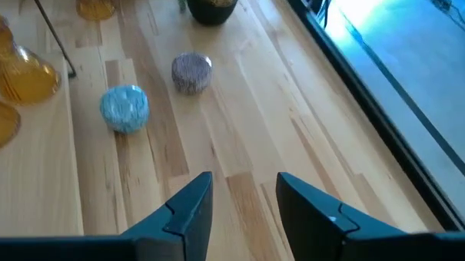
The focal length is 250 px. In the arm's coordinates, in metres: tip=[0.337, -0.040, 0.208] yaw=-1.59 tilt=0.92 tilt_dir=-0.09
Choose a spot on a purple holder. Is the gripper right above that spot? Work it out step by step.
Purple holder: pixel (191, 73)
Where the gripper would land: (217, 252)
Error right in the picture ≈ -0.048 m
Error up in the picture ≈ 0.241 m
Picture right, in the arm's axes = (cos(yaw), sin(yaw)) = (cos(-1.59), sin(-1.59)) = (-0.019, -1.000)
Picture up, in the arm's axes = (-sin(yaw), cos(yaw)) = (1.000, -0.019)
Move = error right × picture right + error up × picture up = -0.048 × (-0.019, -1.000) + 0.241 × (1.000, -0.019) = (0.242, 0.043) m
New position = tip + move = (0.337, -0.040) + (0.242, 0.043) = (0.579, 0.003) m
Length of the move = √(0.242² + 0.043²) = 0.246 m
Lined up (within 0.02 m)? 0.246 ≥ 0.02, so no
